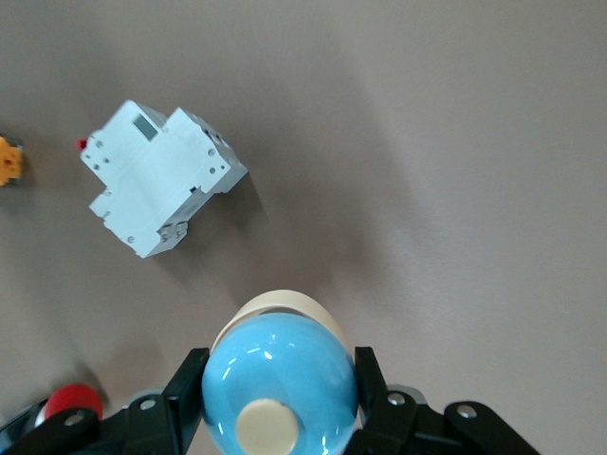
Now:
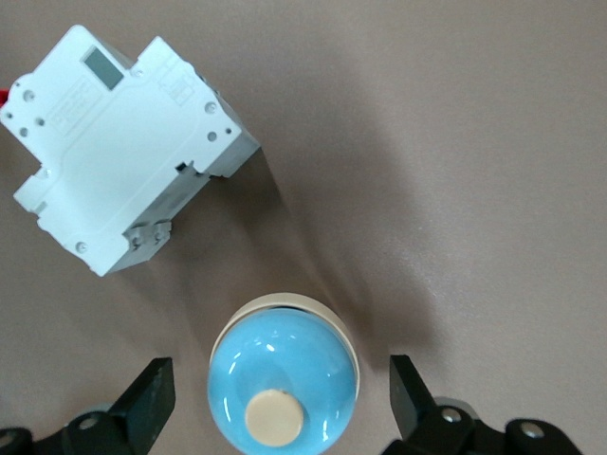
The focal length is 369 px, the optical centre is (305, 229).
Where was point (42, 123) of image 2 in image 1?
[107, 161]
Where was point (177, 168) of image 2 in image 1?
[191, 190]
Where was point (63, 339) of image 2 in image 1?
[114, 303]
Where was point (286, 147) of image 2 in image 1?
[266, 172]
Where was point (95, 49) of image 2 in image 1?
[140, 115]
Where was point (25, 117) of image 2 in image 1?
[97, 157]
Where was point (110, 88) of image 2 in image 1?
[149, 139]
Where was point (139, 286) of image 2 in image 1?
[166, 267]
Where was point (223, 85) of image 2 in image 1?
[223, 129]
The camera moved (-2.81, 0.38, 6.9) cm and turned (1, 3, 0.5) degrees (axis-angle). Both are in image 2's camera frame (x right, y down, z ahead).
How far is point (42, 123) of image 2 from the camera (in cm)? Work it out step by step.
In image 1: (107, 161)
Lens distortion: small
Corrected for the turn = (107, 161) rotated by (-1, -3, -0.5) degrees = (81, 168)
Parallax in y = 168 − 123 = 45 px
Pixels from centre = 168 − 229 = -61 px
Depth = (focal length × move down − pixels from centre × move ahead) / parallax = (369 × 0.38 − (-61) × 6.9) / 45 = (140.22 − (-420.9)) / 45 = 561.12 / 45 = 12.5 cm
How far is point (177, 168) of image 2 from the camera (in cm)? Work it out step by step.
In image 1: (191, 190)
Lens distortion: small
Corrected for the turn = (191, 190) rotated by (-1, -3, -0.5) degrees = (169, 197)
Parallax in y = 197 − 168 = 29 px
Pixels from centre = 197 − 229 = -32 px
Depth = (focal length × move down − pixels from centre × move ahead) / parallax = (369 × 0.38 − (-32) × 6.9) / 29 = (140.22 − (-220.8)) / 29 = 361.02 / 29 = 12.4 cm
